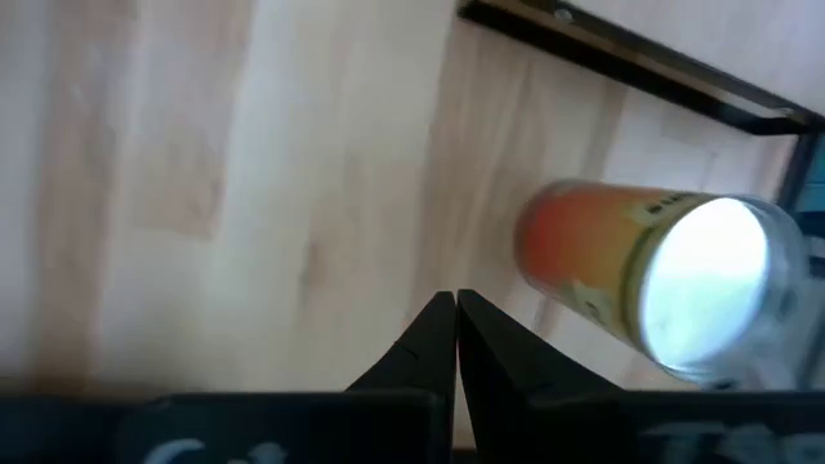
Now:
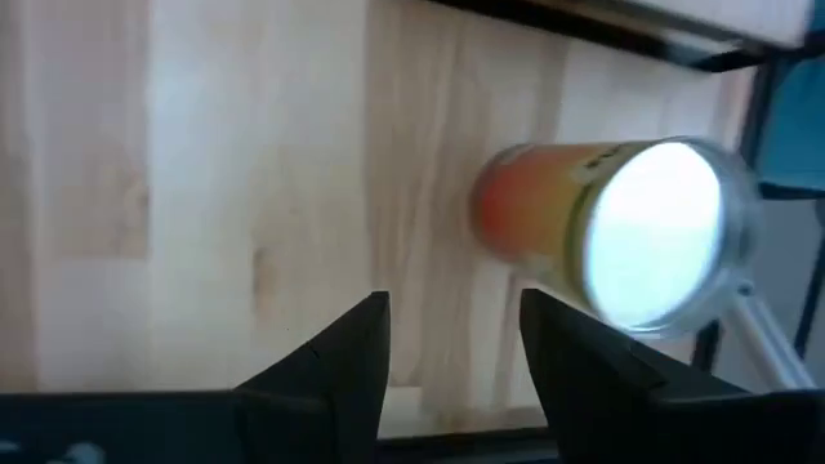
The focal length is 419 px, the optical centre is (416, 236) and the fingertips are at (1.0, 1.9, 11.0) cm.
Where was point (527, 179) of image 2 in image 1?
[583, 214]
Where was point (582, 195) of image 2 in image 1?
[643, 237]
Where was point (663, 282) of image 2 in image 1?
[705, 328]
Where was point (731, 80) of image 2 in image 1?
[773, 144]
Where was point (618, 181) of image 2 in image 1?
[678, 228]
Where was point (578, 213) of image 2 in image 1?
[638, 254]
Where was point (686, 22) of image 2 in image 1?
[740, 86]
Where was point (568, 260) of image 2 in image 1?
[623, 298]
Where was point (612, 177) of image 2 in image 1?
[675, 223]
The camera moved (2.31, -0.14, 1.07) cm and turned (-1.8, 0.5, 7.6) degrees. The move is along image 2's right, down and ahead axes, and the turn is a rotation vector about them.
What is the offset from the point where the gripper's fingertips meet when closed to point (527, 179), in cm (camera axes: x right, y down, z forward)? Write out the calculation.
In image 1: (583, 214)
Lens distortion: small
With the camera's turn undone = (583, 214) rotated by (1.8, -0.5, -7.6) degrees = (574, 179)
Disparity in x = 574 - 527 = 47 px
Pixels from centre = 574 - 416 = 158 px
Depth = (focal length * move right - pixels from centre * move ahead) / disparity = (419 * 2.31 - 158 * 1.07) / 47 = (967.89 - 169.06) / 47 = 798.83 / 47 = 17.0 cm
Right of the camera = (x - centre x) * depth / focal length = (527 - 416) * 17.0 / 419 = 4.5 cm
Down from the camera = (y - centre y) * depth / focal length = (179 - 236) * 17.0 / 419 = -2.3 cm
Offset = (right, down, depth) - fingertips = (4.5, -2.3, 17.0) - (1.0, 1.9, 11.0) = (3.5, -4.2, 6.0) cm
Would closing now pinch that exact spot? no
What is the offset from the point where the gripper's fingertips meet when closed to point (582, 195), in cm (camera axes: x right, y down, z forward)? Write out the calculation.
In image 1: (643, 237)
Lens distortion: small
With the camera's turn undone = (643, 237) rotated by (1.8, -0.5, -7.6) degrees = (636, 194)
Disparity in x = 636 - 582 = 54 px
Pixels from centre = 636 - 416 = 220 px
Depth = (focal length * move right - pixels from centre * move ahead) / disparity = (419 * 2.31 - 220 * 1.07) / 54 = (967.89 - 235.4) / 54 = 732.49 / 54 = 13.6 cm
Right of the camera = (x - centre x) * depth / focal length = (582 - 416) * 13.6 / 419 = 5.4 cm
Down from the camera = (y - centre y) * depth / focal length = (195 - 236) * 13.6 / 419 = -1.3 cm
Offset = (right, down, depth) - fingertips = (5.4, -1.3, 13.6) - (1.0, 1.9, 11.0) = (4.4, -3.2, 2.6) cm
Would closing now pinch that exact spot? no
